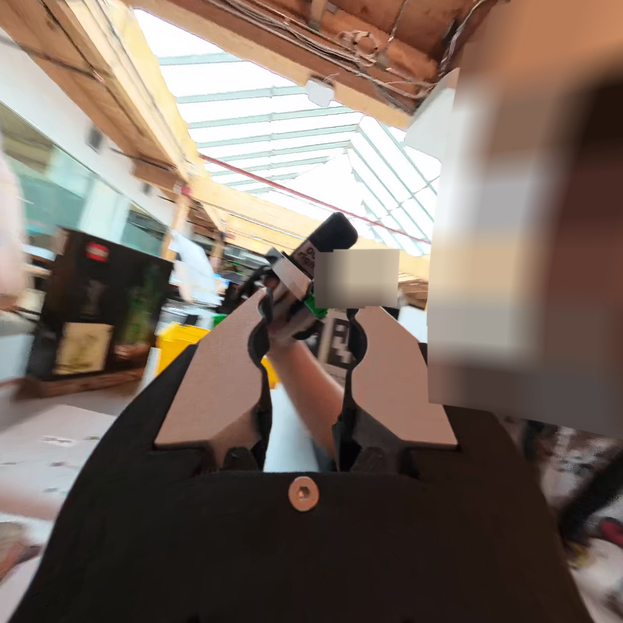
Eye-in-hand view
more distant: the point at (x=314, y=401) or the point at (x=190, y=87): the point at (x=190, y=87)
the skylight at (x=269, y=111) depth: 4.86 m
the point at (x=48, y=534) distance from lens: 0.21 m
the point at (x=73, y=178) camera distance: 4.76 m
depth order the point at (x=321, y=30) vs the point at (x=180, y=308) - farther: the point at (x=321, y=30)
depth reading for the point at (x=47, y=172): 4.29 m
